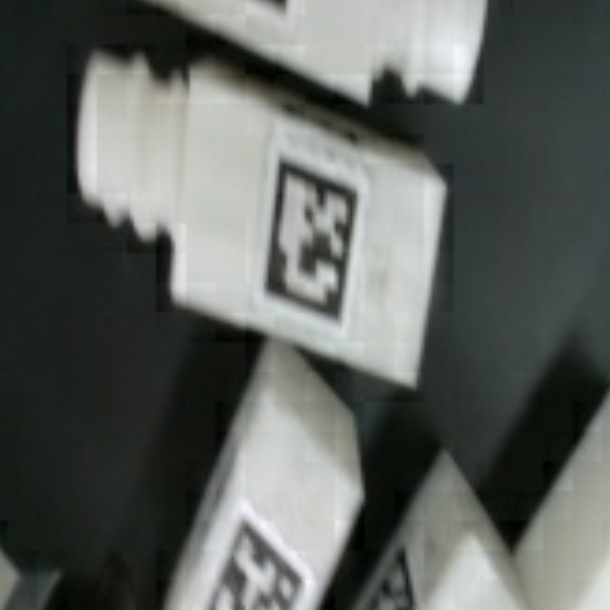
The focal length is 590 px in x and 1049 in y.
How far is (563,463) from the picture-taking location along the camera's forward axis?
185mm

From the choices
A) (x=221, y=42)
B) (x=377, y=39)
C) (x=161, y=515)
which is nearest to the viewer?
(x=377, y=39)

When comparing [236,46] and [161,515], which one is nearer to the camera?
[236,46]

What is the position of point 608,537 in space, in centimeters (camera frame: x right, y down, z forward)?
(8.4, 3.6, 15.9)

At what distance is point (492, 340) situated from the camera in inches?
7.05

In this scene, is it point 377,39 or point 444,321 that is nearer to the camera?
point 377,39

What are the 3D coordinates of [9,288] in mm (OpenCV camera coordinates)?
(-85, -3, 176)

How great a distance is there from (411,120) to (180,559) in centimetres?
10.5

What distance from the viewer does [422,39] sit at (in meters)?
0.14

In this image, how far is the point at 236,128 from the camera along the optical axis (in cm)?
13.9

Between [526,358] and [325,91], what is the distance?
78 mm

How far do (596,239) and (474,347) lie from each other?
4.1 cm

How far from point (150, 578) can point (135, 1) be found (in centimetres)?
9.9

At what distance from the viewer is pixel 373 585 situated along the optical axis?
187 mm

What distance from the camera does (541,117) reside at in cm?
16.9

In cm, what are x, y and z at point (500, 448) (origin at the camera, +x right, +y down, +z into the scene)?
(6.2, 2.6, 18.5)

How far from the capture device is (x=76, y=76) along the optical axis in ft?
0.55

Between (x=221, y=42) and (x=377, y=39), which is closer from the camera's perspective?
(x=377, y=39)

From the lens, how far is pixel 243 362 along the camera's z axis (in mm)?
180

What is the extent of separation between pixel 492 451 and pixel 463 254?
0.04m

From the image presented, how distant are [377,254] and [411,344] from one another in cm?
1.6

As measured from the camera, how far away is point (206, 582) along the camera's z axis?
0.16m

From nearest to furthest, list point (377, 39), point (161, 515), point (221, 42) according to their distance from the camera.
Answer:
point (377, 39) < point (221, 42) < point (161, 515)
